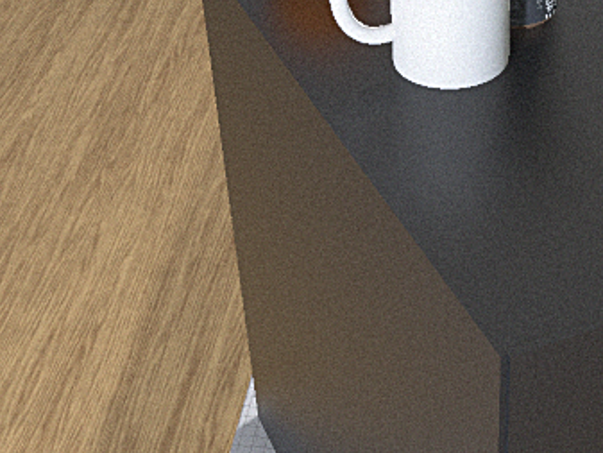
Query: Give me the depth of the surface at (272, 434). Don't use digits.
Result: One hundred twenty-two centimetres.
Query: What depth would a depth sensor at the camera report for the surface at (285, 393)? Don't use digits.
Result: One hundred twelve centimetres.
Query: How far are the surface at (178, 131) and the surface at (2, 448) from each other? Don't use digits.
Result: Ninety-two centimetres.
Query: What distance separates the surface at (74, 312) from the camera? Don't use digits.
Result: Two hundred fifty-two centimetres.
